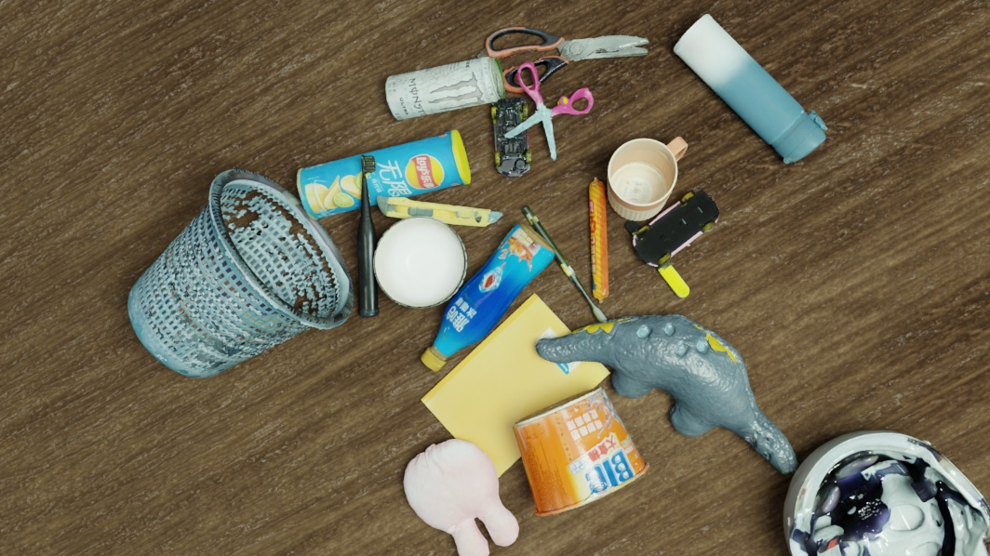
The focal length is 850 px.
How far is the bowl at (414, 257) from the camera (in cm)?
109.6
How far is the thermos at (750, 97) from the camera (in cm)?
108.7
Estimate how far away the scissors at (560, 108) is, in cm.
110.4
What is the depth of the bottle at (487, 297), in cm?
108.7
